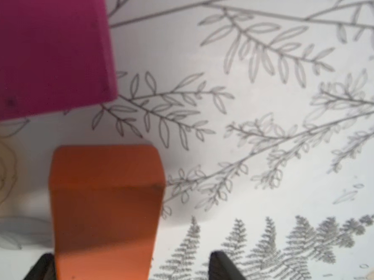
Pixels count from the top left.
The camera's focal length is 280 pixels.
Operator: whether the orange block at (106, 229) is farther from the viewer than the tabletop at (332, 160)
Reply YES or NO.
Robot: NO.
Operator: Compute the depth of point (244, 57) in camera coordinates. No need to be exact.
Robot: ~76 mm.
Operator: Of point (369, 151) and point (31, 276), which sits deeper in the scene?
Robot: Point (369, 151).
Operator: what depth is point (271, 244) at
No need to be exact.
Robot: ~134 mm.
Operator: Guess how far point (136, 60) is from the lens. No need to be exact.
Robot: ~67 mm.
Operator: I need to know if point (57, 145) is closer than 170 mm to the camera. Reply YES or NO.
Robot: YES.
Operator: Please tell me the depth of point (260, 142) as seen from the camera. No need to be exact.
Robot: ~96 mm.
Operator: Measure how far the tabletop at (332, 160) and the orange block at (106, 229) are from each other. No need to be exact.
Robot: ~79 mm.
